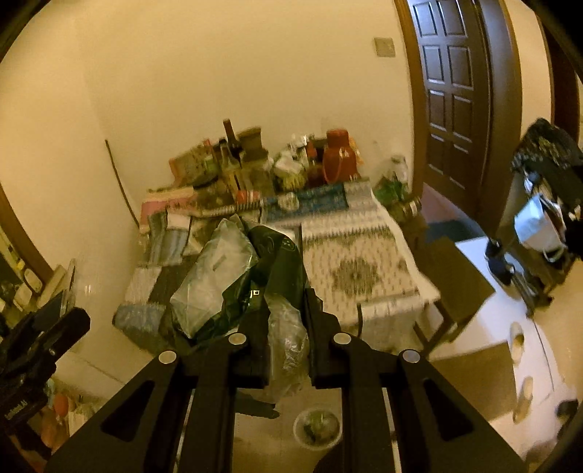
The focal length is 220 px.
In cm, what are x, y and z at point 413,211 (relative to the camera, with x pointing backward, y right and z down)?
(-82.0, 53.5, -12.1)

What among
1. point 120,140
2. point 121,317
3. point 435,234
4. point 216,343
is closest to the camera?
point 216,343

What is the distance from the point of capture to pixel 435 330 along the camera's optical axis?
856 millimetres

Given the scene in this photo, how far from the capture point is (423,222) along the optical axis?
846mm

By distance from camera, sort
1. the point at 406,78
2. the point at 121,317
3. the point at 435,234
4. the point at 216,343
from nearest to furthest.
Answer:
1. the point at 216,343
2. the point at 121,317
3. the point at 406,78
4. the point at 435,234

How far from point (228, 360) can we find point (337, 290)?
36.6 cm

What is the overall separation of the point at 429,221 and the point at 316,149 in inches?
50.75

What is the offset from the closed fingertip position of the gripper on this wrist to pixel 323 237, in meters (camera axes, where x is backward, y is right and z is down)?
(-0.402, 0.090, -0.044)

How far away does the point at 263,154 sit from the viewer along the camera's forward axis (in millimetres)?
655

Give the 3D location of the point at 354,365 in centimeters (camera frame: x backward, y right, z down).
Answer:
(-6.4, 2.3, 4.1)

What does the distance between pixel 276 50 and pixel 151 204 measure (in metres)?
0.75

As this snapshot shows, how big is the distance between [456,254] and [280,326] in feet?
2.94

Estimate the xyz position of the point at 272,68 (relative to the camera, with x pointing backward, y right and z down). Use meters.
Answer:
(-0.668, -0.049, -0.657)

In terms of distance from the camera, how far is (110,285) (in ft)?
2.75

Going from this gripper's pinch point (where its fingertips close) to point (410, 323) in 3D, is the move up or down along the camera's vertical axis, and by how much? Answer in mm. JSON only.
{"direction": "down", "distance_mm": 131}

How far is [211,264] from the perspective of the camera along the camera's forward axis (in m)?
0.14

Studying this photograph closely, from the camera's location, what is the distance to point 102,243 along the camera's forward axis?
0.82m

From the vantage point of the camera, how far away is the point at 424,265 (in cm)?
70.0

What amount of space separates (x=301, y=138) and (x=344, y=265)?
625 mm

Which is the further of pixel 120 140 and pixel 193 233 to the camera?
pixel 120 140

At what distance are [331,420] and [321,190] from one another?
832 mm

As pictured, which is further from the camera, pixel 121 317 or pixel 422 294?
pixel 121 317

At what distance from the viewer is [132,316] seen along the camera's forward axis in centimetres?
45.5

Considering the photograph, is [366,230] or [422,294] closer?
[422,294]

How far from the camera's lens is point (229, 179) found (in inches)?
28.87

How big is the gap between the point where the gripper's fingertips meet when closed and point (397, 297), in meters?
0.31

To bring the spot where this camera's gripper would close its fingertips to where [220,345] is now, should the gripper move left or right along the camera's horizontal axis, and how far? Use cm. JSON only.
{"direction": "left", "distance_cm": 2.5}
